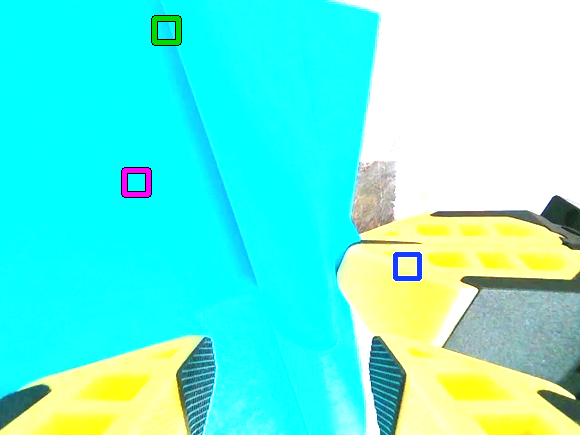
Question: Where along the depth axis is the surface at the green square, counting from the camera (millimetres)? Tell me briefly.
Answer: Looks like 64 mm.

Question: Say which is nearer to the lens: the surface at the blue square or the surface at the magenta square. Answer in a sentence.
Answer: That would be the surface at the magenta square.

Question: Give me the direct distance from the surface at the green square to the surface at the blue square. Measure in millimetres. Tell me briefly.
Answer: Somewhere around 80 mm.

